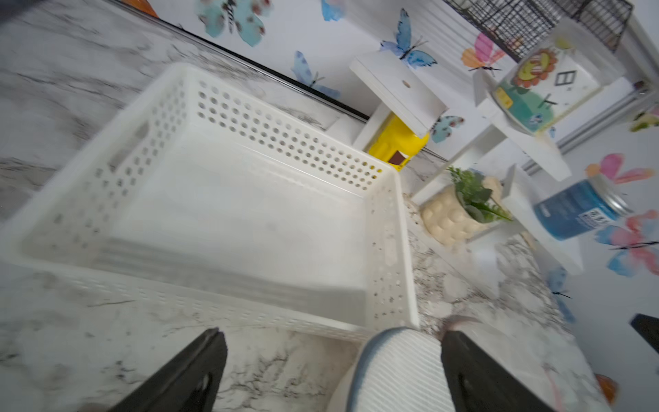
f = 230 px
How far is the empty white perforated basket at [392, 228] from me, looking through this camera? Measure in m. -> ~0.342 m
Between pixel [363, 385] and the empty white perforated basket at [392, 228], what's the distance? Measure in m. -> ~0.203 m
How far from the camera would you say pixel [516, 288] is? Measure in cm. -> ~52.0 cm
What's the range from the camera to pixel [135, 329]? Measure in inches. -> ~8.3 in
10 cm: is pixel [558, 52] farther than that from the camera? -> yes
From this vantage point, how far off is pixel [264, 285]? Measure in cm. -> ~27.5 cm
